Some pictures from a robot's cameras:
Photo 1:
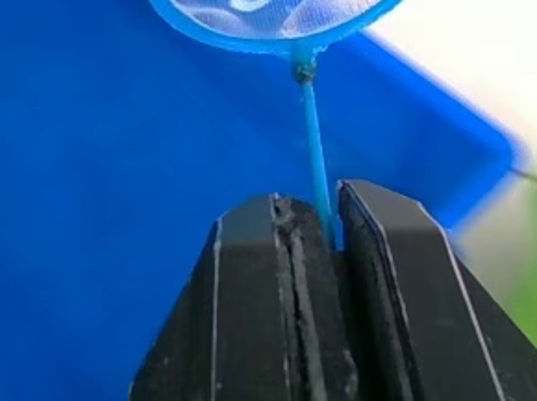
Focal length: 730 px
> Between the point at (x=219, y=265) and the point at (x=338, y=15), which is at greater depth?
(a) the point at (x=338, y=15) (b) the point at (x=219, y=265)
(a)
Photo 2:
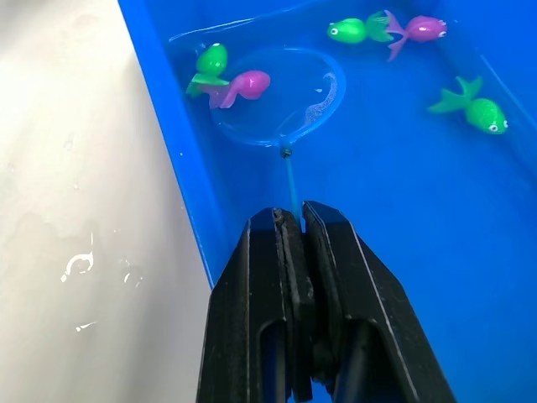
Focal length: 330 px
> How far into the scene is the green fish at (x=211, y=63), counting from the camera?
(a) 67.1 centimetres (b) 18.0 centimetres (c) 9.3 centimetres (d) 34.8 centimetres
(b)
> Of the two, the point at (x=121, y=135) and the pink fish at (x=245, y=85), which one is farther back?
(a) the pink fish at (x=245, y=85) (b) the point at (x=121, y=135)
(b)
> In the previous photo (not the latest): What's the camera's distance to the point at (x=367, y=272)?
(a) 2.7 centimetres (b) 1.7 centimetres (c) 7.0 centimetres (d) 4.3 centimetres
(c)
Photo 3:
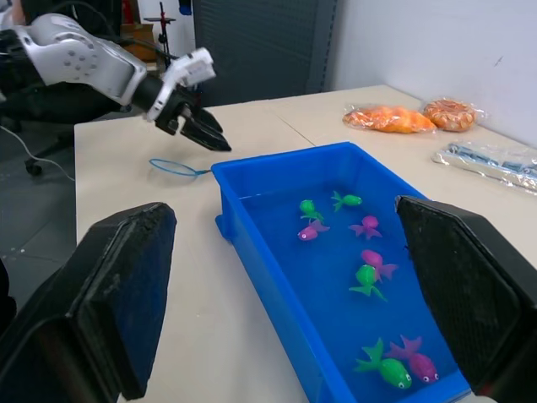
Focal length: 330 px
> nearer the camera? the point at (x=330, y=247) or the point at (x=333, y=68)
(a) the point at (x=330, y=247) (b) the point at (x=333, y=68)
(a)
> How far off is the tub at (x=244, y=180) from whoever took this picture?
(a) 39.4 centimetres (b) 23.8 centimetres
(a)
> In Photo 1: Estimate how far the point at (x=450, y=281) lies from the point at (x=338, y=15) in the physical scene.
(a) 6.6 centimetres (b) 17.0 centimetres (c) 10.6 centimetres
(c)
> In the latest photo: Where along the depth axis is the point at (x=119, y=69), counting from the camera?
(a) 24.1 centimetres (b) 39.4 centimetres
(b)
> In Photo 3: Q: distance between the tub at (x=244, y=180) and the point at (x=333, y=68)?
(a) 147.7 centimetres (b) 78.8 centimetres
(b)
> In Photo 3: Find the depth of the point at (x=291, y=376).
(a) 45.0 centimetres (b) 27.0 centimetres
(b)
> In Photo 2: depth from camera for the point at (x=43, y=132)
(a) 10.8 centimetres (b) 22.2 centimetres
(b)
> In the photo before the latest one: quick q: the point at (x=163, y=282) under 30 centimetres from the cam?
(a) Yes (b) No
(a)
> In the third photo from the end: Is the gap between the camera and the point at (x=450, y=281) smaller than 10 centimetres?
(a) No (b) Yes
(b)
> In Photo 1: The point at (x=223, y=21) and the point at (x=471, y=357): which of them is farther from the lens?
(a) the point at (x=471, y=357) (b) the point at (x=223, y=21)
(b)
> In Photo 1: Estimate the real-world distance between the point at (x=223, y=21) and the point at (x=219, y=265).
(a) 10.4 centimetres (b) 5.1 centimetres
(a)
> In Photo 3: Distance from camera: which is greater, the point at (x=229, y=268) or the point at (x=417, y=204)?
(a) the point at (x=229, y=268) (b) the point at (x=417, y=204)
(a)
